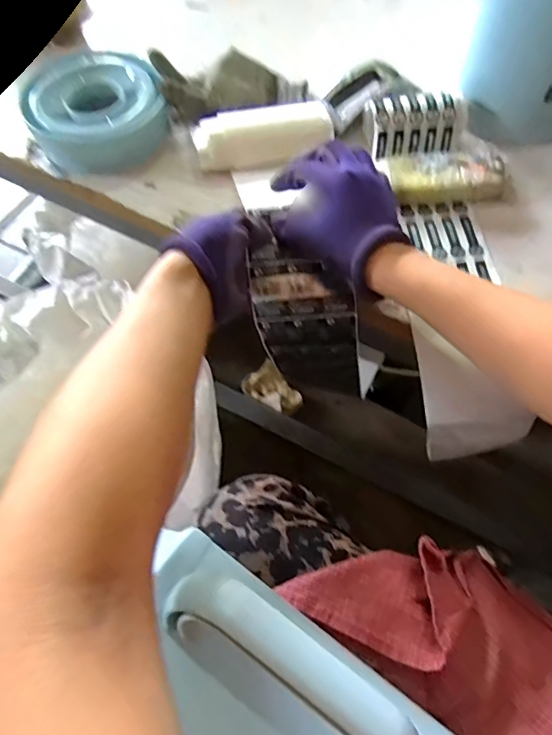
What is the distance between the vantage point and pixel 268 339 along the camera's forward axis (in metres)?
0.526

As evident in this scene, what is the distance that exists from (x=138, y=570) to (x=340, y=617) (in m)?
0.227

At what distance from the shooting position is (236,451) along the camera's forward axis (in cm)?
90.1

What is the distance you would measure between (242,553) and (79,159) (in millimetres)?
451

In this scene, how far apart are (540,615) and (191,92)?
62.8 centimetres

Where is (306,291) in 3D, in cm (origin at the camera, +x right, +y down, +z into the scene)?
(3.0, -7.4, 48.2)

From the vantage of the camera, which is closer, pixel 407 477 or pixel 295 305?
pixel 295 305

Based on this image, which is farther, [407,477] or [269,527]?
[407,477]

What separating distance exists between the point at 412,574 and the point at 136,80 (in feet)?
1.900

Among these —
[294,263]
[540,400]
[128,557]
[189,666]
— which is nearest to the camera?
[128,557]

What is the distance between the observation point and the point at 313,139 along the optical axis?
1.763 feet

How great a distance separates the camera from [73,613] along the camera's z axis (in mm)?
164

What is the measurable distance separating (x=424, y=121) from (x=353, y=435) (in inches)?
21.59

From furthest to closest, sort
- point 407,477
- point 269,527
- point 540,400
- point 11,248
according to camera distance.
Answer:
point 11,248 > point 407,477 > point 269,527 > point 540,400

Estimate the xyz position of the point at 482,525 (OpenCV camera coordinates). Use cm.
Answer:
(34.8, 26.7, 84.1)

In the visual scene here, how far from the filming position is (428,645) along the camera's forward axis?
0.370 m

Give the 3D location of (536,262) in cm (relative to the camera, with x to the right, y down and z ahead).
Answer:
(25.8, -10.4, 49.2)

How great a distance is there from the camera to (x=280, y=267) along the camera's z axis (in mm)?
479

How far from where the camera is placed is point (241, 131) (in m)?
0.516

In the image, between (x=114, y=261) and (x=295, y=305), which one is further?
(x=114, y=261)

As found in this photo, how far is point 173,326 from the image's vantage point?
31.3cm

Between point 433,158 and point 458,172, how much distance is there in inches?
1.17

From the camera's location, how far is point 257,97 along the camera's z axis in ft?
1.936
